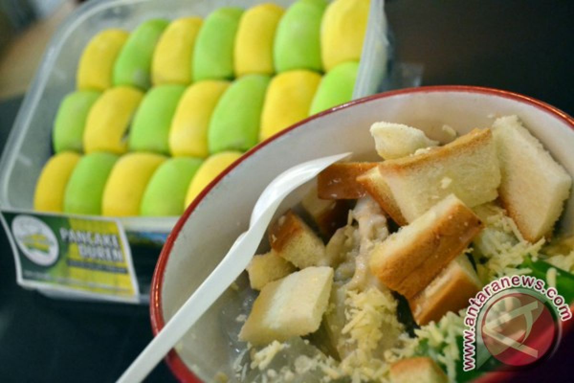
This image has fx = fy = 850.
- Tell me how far it is between the green pancake at x=238, y=115 and the bread crust at x=425, y=250. Give it in m.
- 0.315 meters.
- need width of the bread crust at x=425, y=250
Give it in m.
- 0.017 meters.
- The length of the green pancake at x=238, y=115 is what in m?
- 0.058 meters.
- What is the longest measurement of the bread crust at x=425, y=250 in m?
- 0.035 meters.
- which is deeper the green pancake at x=238, y=115 or the white bread slice at x=444, y=174
- The green pancake.
